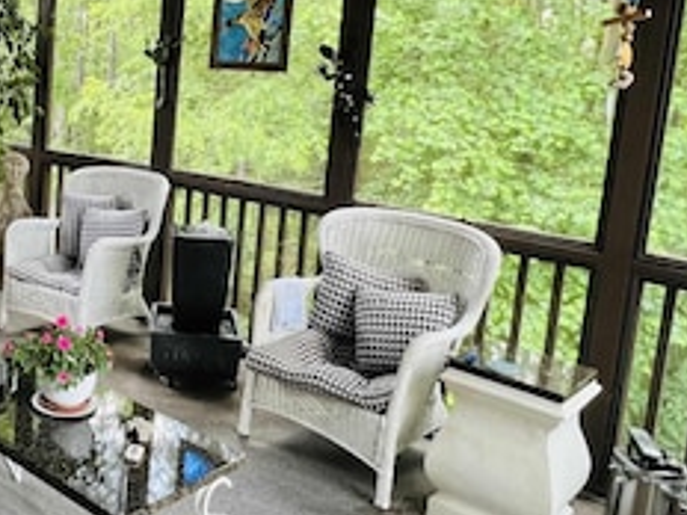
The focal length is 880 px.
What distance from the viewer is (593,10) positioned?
4.57m

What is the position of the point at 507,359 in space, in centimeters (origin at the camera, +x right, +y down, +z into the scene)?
(55, 37, 341)

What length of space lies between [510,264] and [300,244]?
3.50 ft

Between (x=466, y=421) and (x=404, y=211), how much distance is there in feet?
3.77

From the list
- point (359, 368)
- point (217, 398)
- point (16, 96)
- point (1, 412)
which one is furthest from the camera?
point (16, 96)

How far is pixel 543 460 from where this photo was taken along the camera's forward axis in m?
3.15

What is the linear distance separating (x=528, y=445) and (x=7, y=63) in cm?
382

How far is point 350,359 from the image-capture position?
3.70 meters

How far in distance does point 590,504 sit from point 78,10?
4.32 metres

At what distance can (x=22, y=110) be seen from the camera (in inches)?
210

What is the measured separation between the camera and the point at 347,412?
3.40 m

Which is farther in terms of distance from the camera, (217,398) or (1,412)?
(217,398)

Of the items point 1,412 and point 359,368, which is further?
point 359,368

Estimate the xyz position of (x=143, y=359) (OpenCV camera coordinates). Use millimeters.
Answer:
(-1102, 564, 4719)

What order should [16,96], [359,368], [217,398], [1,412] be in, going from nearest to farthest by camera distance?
1. [1,412]
2. [359,368]
3. [217,398]
4. [16,96]

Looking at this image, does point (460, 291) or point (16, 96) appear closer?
point (460, 291)

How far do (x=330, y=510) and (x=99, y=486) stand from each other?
1.29m

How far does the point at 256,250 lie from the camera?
194 inches

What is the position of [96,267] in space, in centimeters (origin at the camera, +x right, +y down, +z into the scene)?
(-128, 5, 442)

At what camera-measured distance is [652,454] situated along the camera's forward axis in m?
3.45

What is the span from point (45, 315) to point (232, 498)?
1946mm

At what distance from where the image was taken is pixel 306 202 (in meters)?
4.63

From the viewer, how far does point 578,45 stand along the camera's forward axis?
4.61 m
